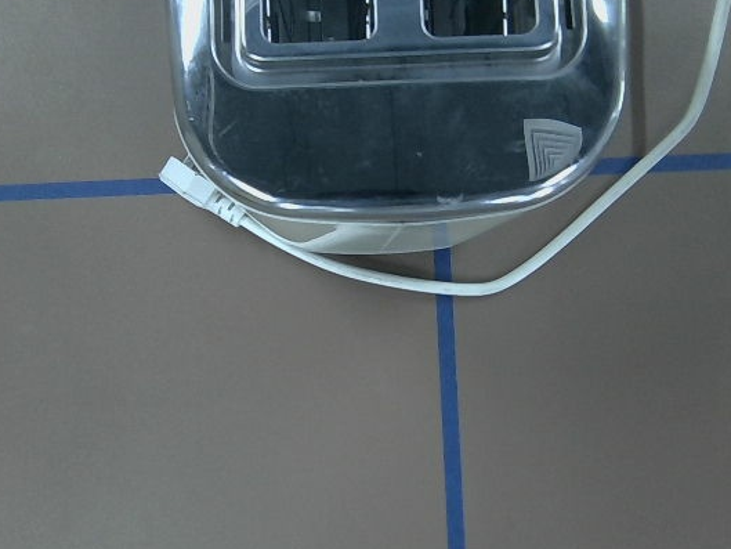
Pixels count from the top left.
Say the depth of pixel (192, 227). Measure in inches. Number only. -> 15.5
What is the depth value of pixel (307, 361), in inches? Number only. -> 15.4
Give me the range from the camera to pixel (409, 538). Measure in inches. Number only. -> 15.3
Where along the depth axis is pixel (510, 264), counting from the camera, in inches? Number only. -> 15.6
